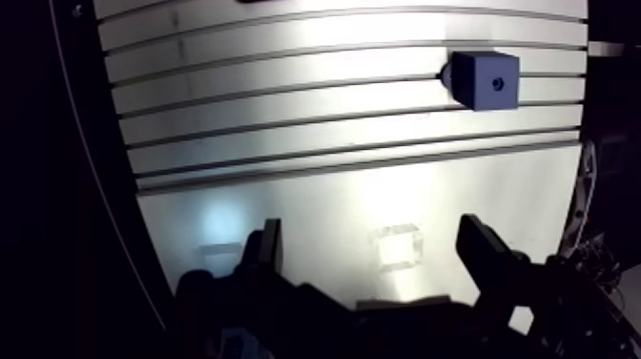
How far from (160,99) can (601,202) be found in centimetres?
247.3

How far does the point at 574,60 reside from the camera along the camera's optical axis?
48.6cm

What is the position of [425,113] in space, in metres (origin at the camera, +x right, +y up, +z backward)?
(0.179, 0.105, -0.522)

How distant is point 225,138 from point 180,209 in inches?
5.37

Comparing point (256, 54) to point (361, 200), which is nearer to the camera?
point (256, 54)

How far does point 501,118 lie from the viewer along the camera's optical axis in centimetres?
53.0

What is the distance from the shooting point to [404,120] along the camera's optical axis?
52.6 centimetres

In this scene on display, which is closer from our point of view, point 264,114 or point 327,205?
point 264,114

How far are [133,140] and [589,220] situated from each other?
8.069 feet

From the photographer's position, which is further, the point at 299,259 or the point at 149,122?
the point at 299,259

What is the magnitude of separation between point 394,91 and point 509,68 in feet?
0.56

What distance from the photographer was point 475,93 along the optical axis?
1.446 ft

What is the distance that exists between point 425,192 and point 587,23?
0.44 m

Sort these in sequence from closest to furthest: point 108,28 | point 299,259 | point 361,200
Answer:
point 108,28 → point 361,200 → point 299,259

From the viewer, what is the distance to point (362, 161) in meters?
0.55

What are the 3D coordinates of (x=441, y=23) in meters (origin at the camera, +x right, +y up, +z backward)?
(0.193, 0.229, -0.464)

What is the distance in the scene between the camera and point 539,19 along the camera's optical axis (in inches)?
18.04

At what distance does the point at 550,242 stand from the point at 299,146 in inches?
22.11

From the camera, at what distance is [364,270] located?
0.62 meters

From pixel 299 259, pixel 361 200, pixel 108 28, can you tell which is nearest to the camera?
pixel 108 28

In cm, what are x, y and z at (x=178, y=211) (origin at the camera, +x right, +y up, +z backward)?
(-20.2, -4.5, -55.5)

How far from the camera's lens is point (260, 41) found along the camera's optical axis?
0.47 meters

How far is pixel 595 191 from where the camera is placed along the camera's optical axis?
1745 mm
